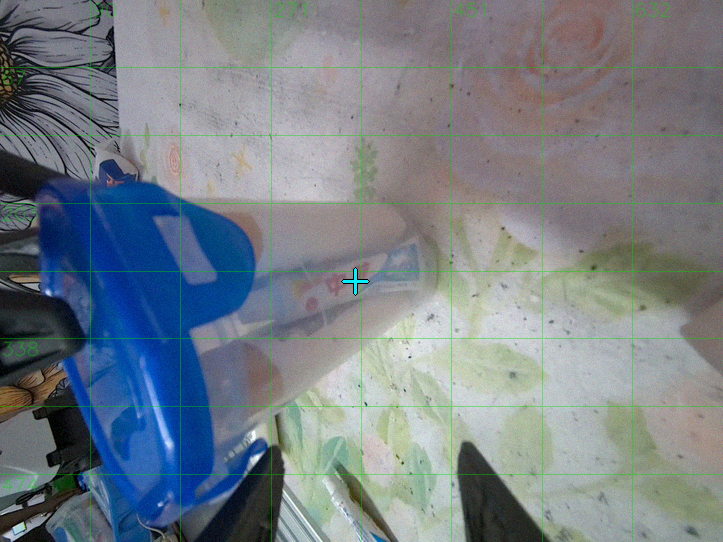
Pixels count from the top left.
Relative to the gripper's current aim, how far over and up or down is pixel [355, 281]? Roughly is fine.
Left 6 millimetres, up 33 millimetres.

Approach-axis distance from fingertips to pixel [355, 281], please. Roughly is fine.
Around 47 millimetres.

